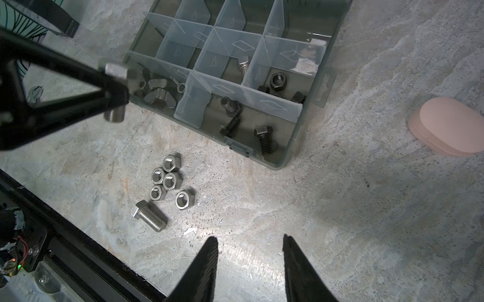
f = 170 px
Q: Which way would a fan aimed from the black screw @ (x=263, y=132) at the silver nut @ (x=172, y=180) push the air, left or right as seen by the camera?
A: Left.
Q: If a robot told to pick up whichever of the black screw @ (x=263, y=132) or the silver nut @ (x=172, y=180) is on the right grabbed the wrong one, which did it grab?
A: The silver nut.
